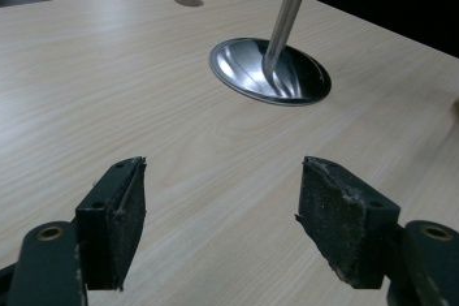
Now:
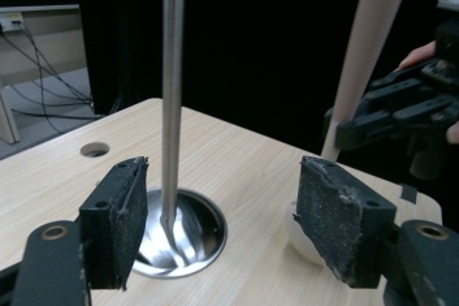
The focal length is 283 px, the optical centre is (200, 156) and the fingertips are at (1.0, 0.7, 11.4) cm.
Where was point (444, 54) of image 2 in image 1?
out of view
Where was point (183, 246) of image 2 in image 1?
[282, 84]
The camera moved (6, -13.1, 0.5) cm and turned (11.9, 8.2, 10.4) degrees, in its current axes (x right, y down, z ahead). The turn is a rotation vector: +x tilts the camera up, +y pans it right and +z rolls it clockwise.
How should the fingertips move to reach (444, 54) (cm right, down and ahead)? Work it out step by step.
Match in image 1: out of view, so can't triangulate
Estimated depth: about 22.4 cm
Right of the camera: about 19.5 cm
Down from the camera: about -8.2 cm
From the fingertips = (right, down, depth) - fingertips = (19.5, -8.2, 22.4) - (1.0, 0.7, 11.4) = (18.5, -8.9, 11.0) cm
Between the fingers? no
